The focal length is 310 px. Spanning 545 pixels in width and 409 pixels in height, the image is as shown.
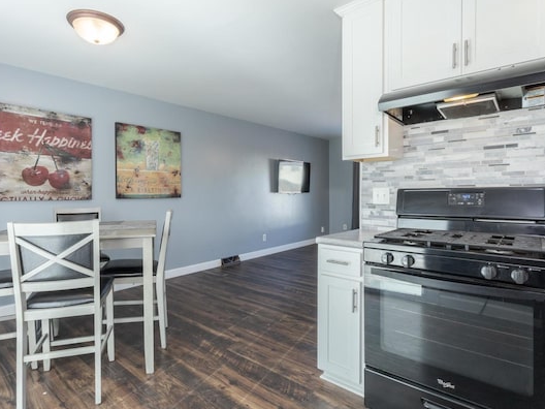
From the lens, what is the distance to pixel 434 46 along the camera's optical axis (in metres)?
1.85

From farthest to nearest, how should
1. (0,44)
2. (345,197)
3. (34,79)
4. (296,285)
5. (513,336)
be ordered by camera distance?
1. (345,197)
2. (296,285)
3. (34,79)
4. (0,44)
5. (513,336)

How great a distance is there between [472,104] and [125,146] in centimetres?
355

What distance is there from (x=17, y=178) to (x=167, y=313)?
202 cm

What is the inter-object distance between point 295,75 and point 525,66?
226cm

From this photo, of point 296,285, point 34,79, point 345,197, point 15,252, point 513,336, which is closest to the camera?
point 513,336

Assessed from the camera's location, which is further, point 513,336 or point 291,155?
point 291,155

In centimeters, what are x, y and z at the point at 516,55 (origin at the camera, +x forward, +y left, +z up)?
(163, -122, 75)

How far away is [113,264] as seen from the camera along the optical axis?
245 cm

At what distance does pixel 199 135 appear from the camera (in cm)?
465

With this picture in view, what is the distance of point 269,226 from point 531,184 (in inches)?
178

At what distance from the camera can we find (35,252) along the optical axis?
163 centimetres

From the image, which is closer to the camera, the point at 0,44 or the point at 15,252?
the point at 15,252

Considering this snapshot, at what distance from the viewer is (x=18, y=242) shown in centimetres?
160

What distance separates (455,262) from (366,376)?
79 cm

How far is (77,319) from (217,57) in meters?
2.79

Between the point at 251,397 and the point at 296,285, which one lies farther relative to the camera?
the point at 296,285

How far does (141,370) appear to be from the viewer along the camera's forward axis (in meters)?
2.09

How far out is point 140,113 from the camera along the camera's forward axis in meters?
3.93

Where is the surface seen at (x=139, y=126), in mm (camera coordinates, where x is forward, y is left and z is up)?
(3911, 1720, 1009)

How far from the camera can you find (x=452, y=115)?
6.53 ft

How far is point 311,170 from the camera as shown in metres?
7.12

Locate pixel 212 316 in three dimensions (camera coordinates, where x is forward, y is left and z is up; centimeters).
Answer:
(301, 59, -109)
